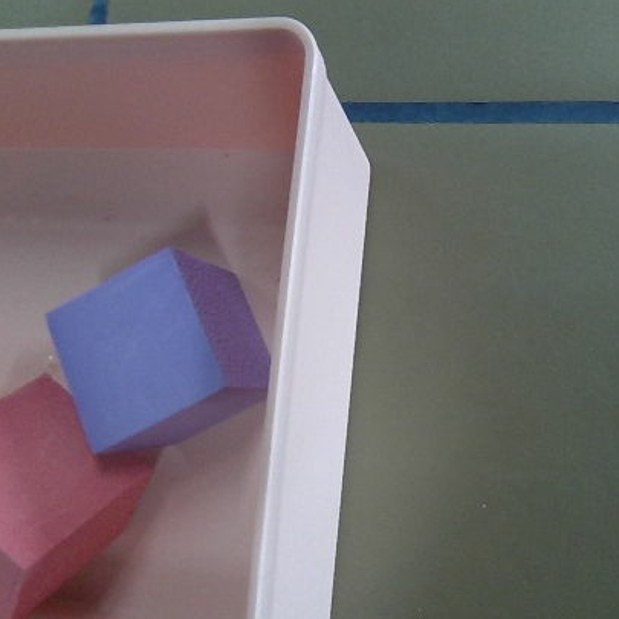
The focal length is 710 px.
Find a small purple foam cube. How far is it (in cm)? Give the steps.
Pixel: (161, 344)
Edge pixels: (70, 388), (251, 312)
Apparent size = sqrt((251 - 70)**2 + (388 - 312)**2) = 196 px
Actual size ~ 8.1 cm
Depth = focal length * actual size / apparent size = 710 * 8.1 / 196 = 29.3 cm
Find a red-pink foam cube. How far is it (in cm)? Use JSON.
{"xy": [25, 505], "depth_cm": 26.8}
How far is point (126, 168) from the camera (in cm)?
35.7
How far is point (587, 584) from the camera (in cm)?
29.5
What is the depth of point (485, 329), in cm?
31.5
